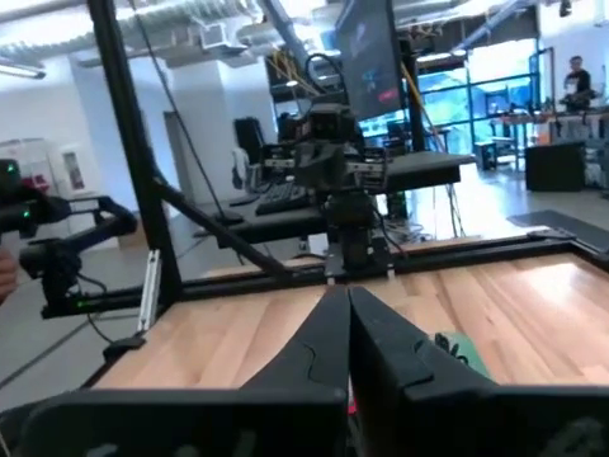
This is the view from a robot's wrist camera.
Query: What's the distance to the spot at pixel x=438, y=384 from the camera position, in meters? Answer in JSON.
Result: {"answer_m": 0.058}
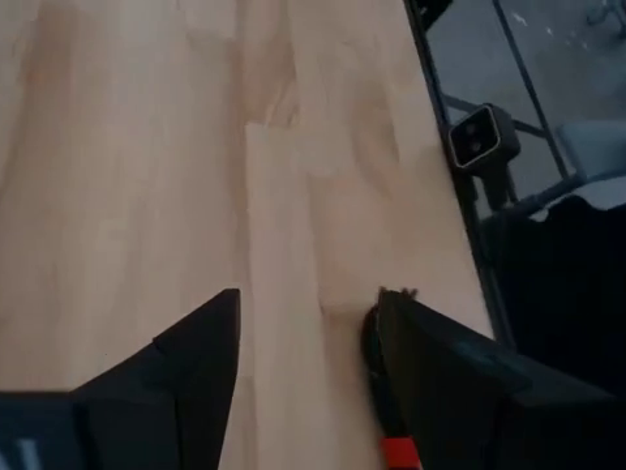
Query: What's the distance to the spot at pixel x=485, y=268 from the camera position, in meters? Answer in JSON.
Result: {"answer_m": 0.370}
